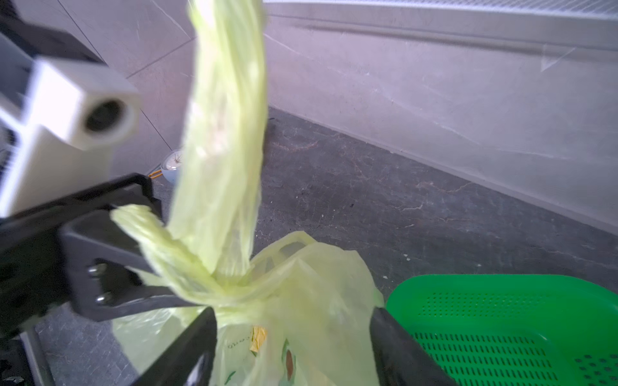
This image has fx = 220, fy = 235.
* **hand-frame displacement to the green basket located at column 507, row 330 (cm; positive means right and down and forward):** [+28.4, +19.8, +12.5]
